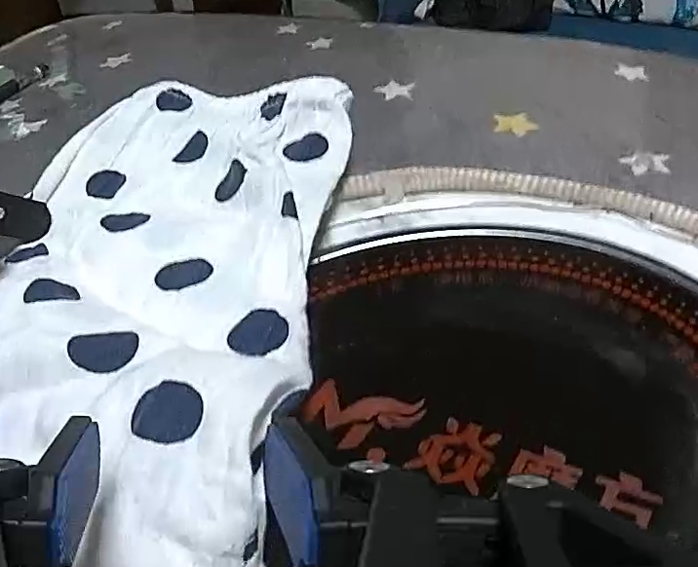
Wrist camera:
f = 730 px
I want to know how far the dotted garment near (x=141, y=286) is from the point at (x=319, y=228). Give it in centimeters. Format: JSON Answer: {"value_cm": 8.3}
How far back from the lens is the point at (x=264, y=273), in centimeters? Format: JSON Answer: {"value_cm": 24.5}
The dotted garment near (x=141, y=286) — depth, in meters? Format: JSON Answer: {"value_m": 0.247}
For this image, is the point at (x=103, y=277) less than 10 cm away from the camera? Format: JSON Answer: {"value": false}
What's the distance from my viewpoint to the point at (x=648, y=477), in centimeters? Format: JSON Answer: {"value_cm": 18.6}
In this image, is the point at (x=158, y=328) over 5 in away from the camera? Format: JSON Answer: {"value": true}
